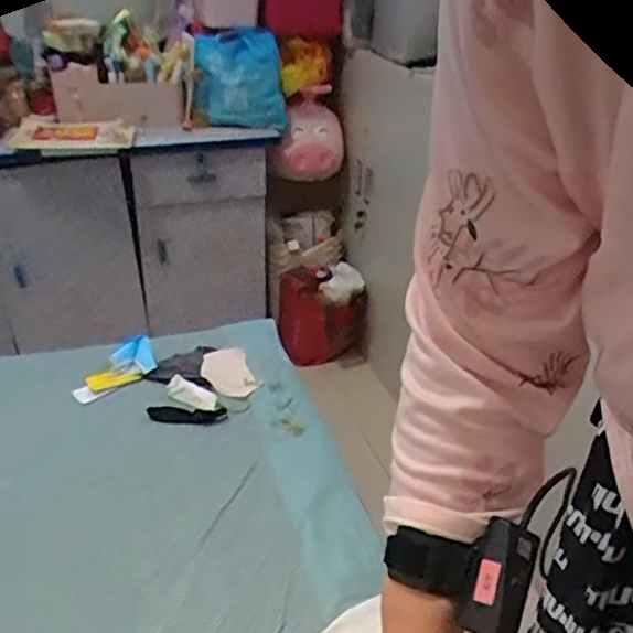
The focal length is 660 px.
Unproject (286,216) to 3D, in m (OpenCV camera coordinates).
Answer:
(-0.093, -0.306, 2.037)

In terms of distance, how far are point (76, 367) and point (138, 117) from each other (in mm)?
821

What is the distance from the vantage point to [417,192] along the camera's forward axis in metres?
2.14

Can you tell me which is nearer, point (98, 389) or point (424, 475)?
point (424, 475)

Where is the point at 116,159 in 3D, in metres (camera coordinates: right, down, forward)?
(-0.527, -0.414, 1.748)

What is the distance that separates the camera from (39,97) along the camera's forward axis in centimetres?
176.4

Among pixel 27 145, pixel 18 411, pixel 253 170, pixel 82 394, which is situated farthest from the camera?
pixel 253 170

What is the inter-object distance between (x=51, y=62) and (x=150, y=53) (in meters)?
0.28

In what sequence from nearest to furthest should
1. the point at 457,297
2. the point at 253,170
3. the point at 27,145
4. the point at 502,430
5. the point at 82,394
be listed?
1. the point at 457,297
2. the point at 502,430
3. the point at 82,394
4. the point at 27,145
5. the point at 253,170

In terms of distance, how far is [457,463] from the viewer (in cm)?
42.1

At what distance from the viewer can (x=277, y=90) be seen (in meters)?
1.86

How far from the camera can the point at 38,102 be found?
5.793ft

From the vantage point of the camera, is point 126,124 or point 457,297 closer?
point 457,297

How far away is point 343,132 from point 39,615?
1.55m

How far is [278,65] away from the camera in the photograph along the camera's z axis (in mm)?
1884

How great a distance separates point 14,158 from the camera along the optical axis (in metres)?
1.60

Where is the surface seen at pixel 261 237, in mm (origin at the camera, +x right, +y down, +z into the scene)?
(-167, -241, 2028)

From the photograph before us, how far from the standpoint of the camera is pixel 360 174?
2051 millimetres

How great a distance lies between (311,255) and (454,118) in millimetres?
1786

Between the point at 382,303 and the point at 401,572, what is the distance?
165.7cm

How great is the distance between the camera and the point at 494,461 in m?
0.43

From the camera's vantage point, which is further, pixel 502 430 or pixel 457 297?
pixel 502 430

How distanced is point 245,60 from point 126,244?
65.0cm
